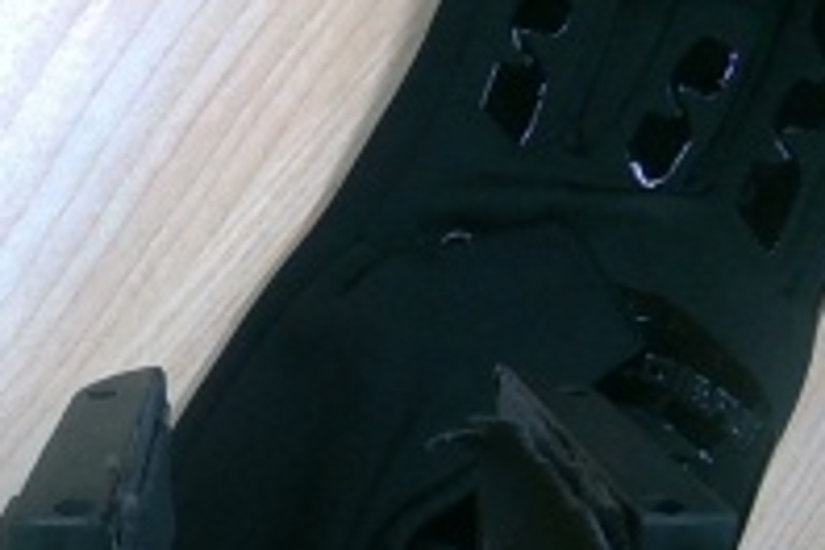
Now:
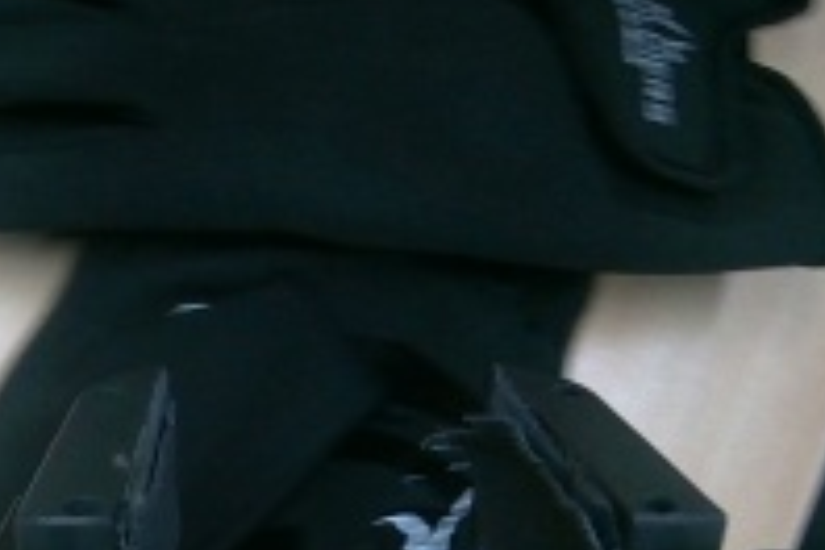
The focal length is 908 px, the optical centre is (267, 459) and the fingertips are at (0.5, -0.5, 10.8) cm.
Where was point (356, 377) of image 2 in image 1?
[613, 323]
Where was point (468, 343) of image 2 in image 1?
[730, 302]
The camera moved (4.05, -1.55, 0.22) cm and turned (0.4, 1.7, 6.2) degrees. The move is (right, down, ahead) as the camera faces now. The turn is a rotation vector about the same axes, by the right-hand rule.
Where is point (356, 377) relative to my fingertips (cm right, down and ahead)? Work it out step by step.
Same point in image 1: (613, 323)
Lens distortion: small
With the camera's turn undone = (613, 323) rotated by (-0.4, -1.7, -6.2) degrees = (566, 296)
Parallax in x = 566 - 356 = 210 px
Pixels from centre = 566 - 267 = 299 px
Depth = (focal length * move right - pixels from centre * move ahead) / parallax = (908 * 4.05 - 299 * 0.22) / 210 = (3677.4 - 65.78) / 210 = 3611.62 / 210 = 17.2 cm
Right of the camera = (x - centre x) * depth / focal length = (356 - 267) * 17.2 / 908 = 1.7 cm
Down from the camera = (y - centre y) * depth / focal length = (377 - 459) * 17.2 / 908 = -1.6 cm
From the fingertips = (right, down, depth) - fingertips = (1.7, -1.6, 17.2) - (0.5, -0.5, 10.8) = (1.2, -1.1, 6.4) cm
If I closed now, would that point be between the fingertips? no
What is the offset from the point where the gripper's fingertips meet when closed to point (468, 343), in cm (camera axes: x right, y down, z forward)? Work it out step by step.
Same point in image 1: (730, 302)
Lens distortion: small
With the camera's turn undone = (730, 302) rotated by (-0.4, -1.7, -6.2) degrees = (677, 264)
Parallax in x = 677 - 468 = 209 px
Pixels from centre = 677 - 267 = 410 px
Depth = (focal length * move right - pixels from centre * move ahead) / parallax = (908 * 4.05 - 410 * 0.22) / 209 = (3677.4 - 90.2) / 209 = 3587.2 / 209 = 17.2 cm
Right of the camera = (x - centre x) * depth / focal length = (468 - 267) * 17.2 / 908 = 3.8 cm
Down from the camera = (y - centre y) * depth / focal length = (343 - 459) * 17.2 / 908 = -2.2 cm
From the fingertips = (right, down, depth) - fingertips = (3.8, -2.2, 17.2) - (0.5, -0.5, 10.8) = (3.3, -1.7, 6.4) cm
If I closed now, would that point be between the fingertips? no
